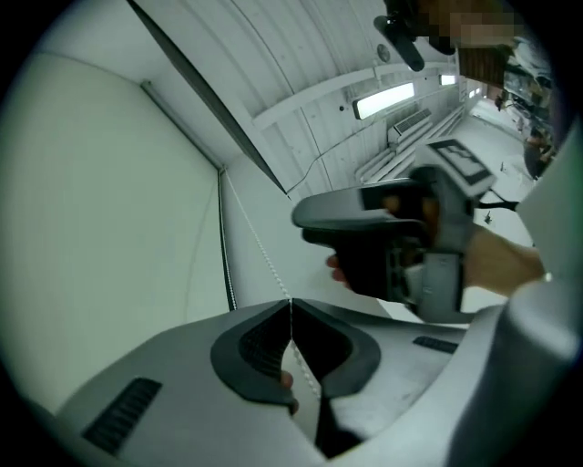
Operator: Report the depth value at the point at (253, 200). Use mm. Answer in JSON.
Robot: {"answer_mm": 508}
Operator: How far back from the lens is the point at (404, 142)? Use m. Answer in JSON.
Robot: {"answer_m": 1.426}
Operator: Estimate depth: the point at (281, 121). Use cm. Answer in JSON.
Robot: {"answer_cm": 103.9}
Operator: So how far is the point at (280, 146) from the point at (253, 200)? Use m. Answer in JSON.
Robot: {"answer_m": 0.989}
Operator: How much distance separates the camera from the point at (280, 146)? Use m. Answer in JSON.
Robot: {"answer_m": 1.193}
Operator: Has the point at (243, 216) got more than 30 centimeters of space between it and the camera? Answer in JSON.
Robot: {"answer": true}
